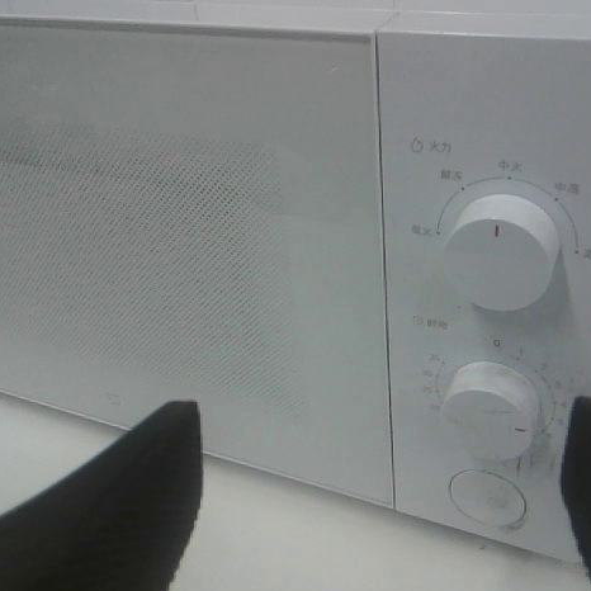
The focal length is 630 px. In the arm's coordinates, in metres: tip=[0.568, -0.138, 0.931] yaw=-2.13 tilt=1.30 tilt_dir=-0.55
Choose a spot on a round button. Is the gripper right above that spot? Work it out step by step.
Round button: at (487, 497)
Going straight down, the gripper lands: below the image
Offset right in the image ≈ 0.050 m
Offset up in the image ≈ 0.101 m
Image right, in the arm's axes = (cos(yaw), sin(yaw)) = (cos(-2.13), sin(-2.13)) = (-0.531, -0.848)
Image up, in the arm's axes = (-sin(yaw), cos(yaw)) = (0.848, -0.531)
Move = offset right × image right + offset up × image up = 0.050 × (-0.531, -0.848) + 0.101 × (0.848, -0.531) = (0.059, -0.096) m
New position = tip + move = (0.568, -0.138) + (0.059, -0.096) = (0.627, -0.234) m
Length of the move = √(0.059² + (-0.096)²) = 0.113 m
Lined up (within 0.02 m)? 0.113 ≥ 0.02, so no
